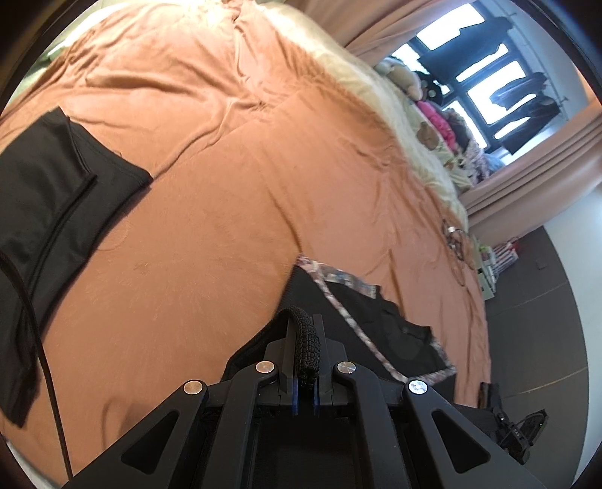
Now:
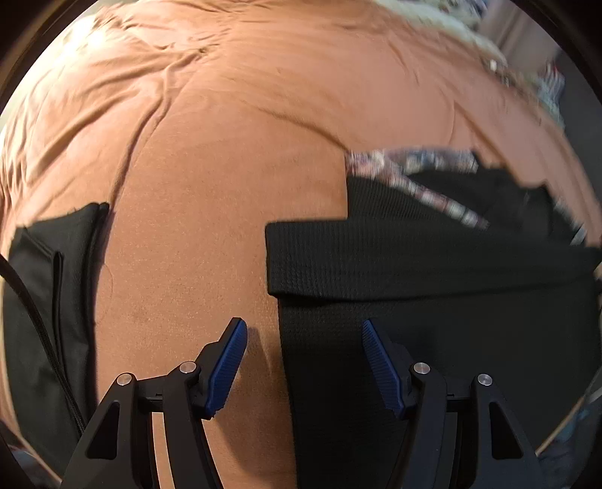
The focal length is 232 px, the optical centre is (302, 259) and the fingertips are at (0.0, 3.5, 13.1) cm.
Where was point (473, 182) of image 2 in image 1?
[367, 303]
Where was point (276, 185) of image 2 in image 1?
[254, 247]
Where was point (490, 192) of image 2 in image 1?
[375, 314]
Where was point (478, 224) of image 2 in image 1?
[355, 327]
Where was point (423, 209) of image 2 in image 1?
[326, 303]
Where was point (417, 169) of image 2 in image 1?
[333, 281]
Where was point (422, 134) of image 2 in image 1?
[349, 262]
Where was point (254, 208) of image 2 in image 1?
[237, 253]
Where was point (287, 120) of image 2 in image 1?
[279, 211]
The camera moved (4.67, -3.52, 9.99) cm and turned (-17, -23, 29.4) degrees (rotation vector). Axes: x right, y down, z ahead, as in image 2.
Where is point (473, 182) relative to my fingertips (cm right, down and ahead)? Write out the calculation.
Same point in image 1: (367, 303)
Lens distortion: too large to triangulate
Estimated depth ≈ 17.8 cm
Right of the camera ≈ 17.5 cm
Down from the camera ≈ -7.8 cm
From the fingertips = (right, down, depth) - fingertips = (17.5, -7.8, 17.8) - (0.0, 3.5, 13.1) = (17.5, -11.3, 4.7) cm
Is that point where the fingertips would close? no
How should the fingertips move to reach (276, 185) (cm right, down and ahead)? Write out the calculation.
Same point in image 1: (254, 247)
Lens distortion: small
Corrected for the turn = (254, 247) rotated by (17, 23, -29.4) degrees = (327, 180)
Shift in x = 327 - 276 = 51 px
Pixels from centre = 327 - 302 = 25 px
Depth = (focal length * move right - pixels from centre * move ahead) / shift = (232 * 4.67 - 25 * 9.99) / 51 = (1083.44 - 249.75) / 51 = 833.69 / 51 = 16.3 cm
Right of the camera ≈ -1.9 cm
Down from the camera ≈ -5.4 cm
From the fingertips = (right, down, depth) - fingertips = (-1.9, -5.4, 16.3) - (0.0, 3.5, 13.1) = (-1.9, -8.9, 3.2) cm
Is that point where the fingertips would close? no
